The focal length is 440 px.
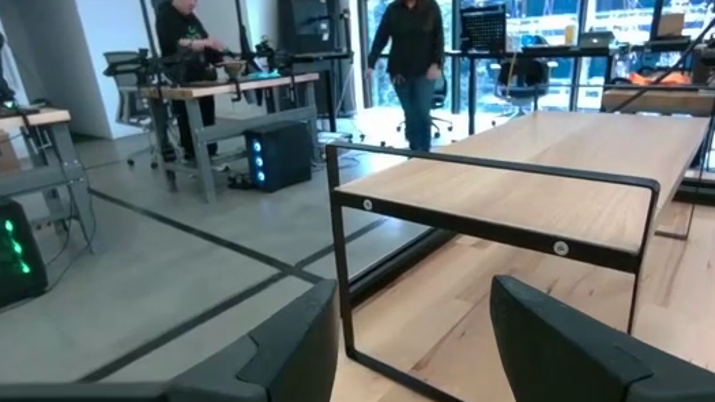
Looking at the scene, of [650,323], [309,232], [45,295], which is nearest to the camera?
[650,323]

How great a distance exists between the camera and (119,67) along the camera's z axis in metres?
3.687

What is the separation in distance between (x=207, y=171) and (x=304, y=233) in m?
1.141

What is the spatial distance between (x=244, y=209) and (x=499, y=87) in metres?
2.795

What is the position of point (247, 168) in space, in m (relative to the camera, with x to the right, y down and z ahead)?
(-0.950, -0.279, 3.865)

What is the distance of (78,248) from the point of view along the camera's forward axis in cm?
289.9

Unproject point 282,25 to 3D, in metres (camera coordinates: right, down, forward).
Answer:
(-0.687, -1.616, 4.150)

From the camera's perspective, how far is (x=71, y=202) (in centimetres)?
270.8

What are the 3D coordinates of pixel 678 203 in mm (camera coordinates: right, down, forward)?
(484, 4, 643)

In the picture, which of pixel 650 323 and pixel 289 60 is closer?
pixel 650 323

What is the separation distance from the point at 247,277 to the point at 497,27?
307.5cm

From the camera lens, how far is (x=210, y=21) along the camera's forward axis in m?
4.812

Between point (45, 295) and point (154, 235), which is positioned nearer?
point (45, 295)

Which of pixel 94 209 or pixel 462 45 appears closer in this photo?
pixel 94 209

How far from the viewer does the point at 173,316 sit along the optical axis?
2037 mm

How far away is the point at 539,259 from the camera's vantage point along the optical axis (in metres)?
0.507

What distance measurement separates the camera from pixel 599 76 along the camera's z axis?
355.8cm

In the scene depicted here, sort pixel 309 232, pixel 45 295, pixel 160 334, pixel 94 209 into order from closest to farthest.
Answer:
pixel 160 334
pixel 45 295
pixel 309 232
pixel 94 209

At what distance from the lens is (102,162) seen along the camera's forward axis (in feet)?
16.665

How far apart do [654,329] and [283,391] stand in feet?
1.377

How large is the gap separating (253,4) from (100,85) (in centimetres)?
228.5

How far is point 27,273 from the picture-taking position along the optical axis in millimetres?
2320

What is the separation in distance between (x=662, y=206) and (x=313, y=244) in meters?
2.499
